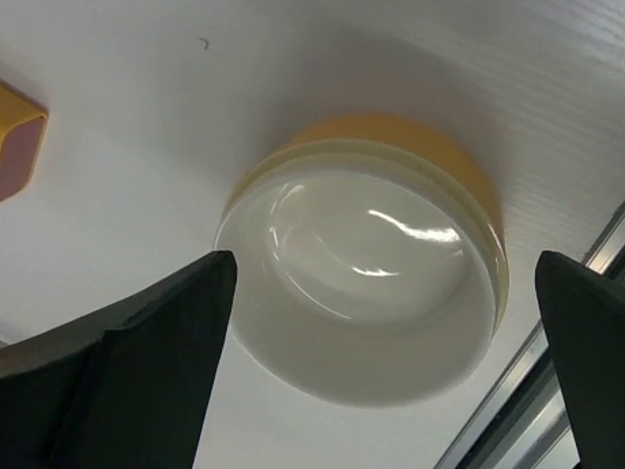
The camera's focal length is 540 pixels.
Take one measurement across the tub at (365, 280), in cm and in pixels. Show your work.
Real span ≈ 12.1 cm
Opposite edges: (341, 116), (383, 406)
Span in pixels = √((383 − 341)² + (406 − 116)²) = 293 px
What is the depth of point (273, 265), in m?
0.260
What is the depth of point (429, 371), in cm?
22.3
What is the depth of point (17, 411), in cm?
6.3
